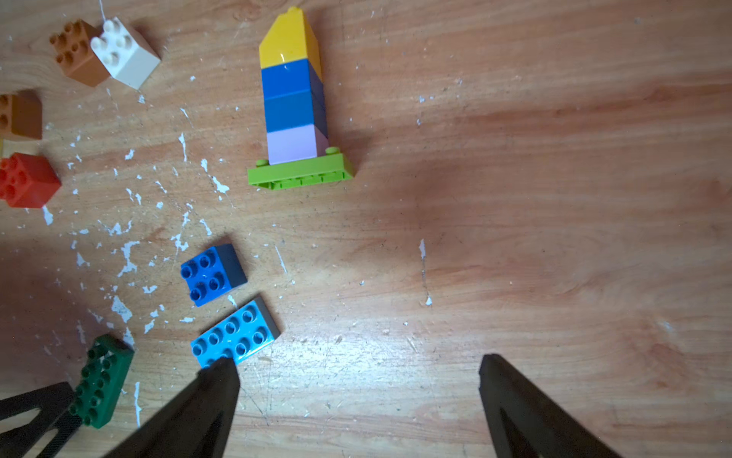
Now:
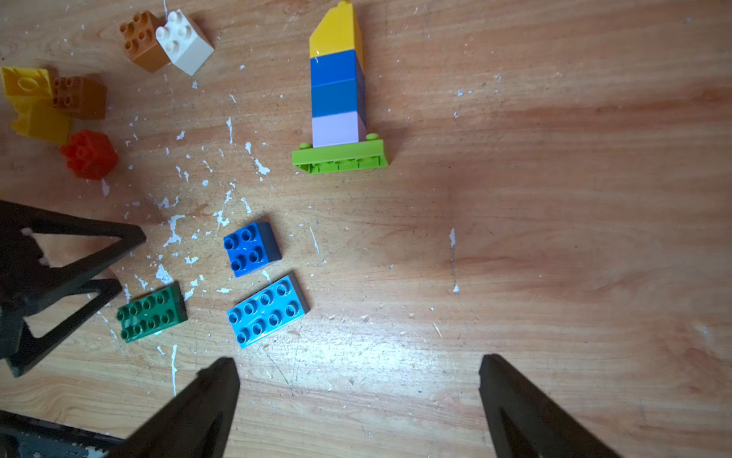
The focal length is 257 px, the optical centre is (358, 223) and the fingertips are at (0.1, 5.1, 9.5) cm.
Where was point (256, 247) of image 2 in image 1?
[216, 273]
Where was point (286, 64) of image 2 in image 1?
[240, 74]
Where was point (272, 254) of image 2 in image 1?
[235, 279]
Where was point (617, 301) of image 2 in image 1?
[585, 302]
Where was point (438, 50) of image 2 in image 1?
[397, 55]
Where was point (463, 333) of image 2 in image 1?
[438, 346]
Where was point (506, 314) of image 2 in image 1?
[479, 324]
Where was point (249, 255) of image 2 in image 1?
[209, 282]
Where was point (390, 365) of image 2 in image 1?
[367, 384]
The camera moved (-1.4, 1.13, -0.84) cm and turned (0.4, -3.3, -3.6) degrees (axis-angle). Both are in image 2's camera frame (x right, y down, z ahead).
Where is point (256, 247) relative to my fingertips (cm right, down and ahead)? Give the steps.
Same point in image 1: (216, 273)
Lens distortion: small
With the camera's turn undone = (216, 273) rotated by (-0.4, 3.3, 3.6) degrees = (232, 265)
Shift in x = 232 - 256 = -24 px
Pixels from centre = 232 - 358 = -126 px
Depth = (focal length · move right - pixels from centre · move ahead) / shift = (257 · (-1.4) - (-126) · (-0.84)) / (-24) = (-359.8 - 105.84) / (-24) = -465.64 / (-24) = 19.4 cm
Right of the camera = (x - centre x) · depth / focal length = (256 - 358) · 19.4 / 257 = -7.7 cm
Down from the camera = (y - centre y) · depth / focal length = (247 - 223) · 19.4 / 257 = 1.8 cm
From the fingertips = (right, down, depth) - fingertips = (-7.7, 1.8, 19.4) - (0.1, 5.1, 9.5) = (-7.8, -3.3, 9.9) cm
If I closed now, would that point be between the fingertips? no
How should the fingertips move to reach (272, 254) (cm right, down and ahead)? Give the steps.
Same point in image 1: (235, 279)
Lens distortion: small
With the camera's turn undone = (235, 279) rotated by (-0.4, 3.3, 3.6) degrees = (249, 272)
Shift in x = 249 - 272 = -23 px
Pixels from centre = 249 - 358 = -109 px
Depth = (focal length · move right - pixels from centre · move ahead) / shift = (257 · (-1.4) - (-109) · (-0.84)) / (-23) = (-359.8 - 91.56) / (-23) = -451.36 / (-23) = 19.6 cm
Right of the camera ≈ -6.5 cm
Down from the camera ≈ 2.2 cm
From the fingertips = (right, down, depth) - fingertips = (-6.5, 2.2, 19.6) - (0.1, 5.1, 9.5) = (-6.6, -2.9, 10.1) cm
If I closed now, would that point be between the fingertips? no
